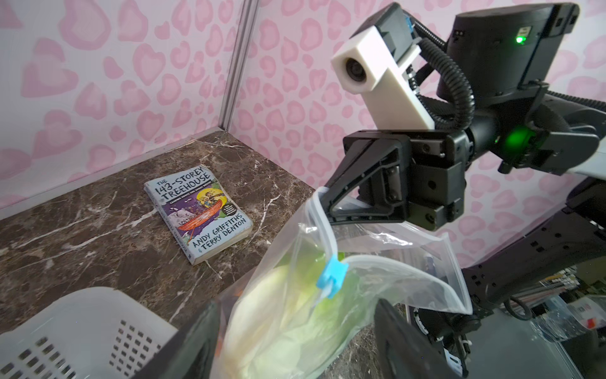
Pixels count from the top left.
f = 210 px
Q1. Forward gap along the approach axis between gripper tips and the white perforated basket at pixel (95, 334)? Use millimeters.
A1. 75

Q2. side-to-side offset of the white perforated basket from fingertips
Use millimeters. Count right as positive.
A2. -206

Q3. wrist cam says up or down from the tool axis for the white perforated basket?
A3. down

